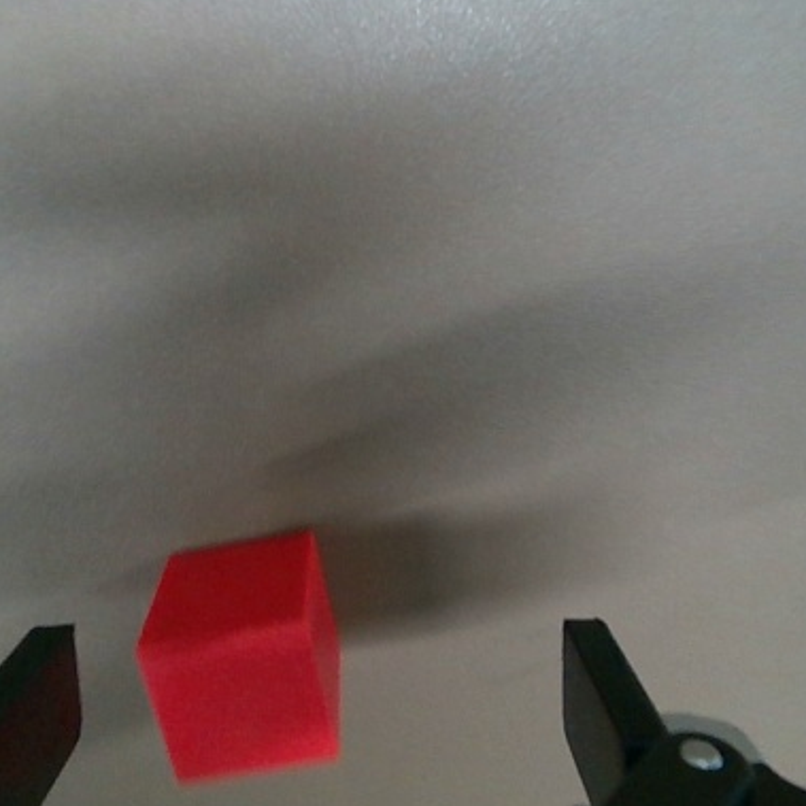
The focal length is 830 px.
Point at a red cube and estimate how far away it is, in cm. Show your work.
Location: (239, 664)
Edges: (219, 548), (259, 770)
Size in the image = sqrt((259 - 219)^2 + (770 - 548)^2) = 226 px
Physical size: about 4.6 cm
Distance from the camera = focal length * physical size / size in the image = 830 * 4.6 / 226 = 16.9 cm
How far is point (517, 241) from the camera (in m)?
0.167
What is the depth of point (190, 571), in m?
0.183
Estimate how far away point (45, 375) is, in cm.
17.3
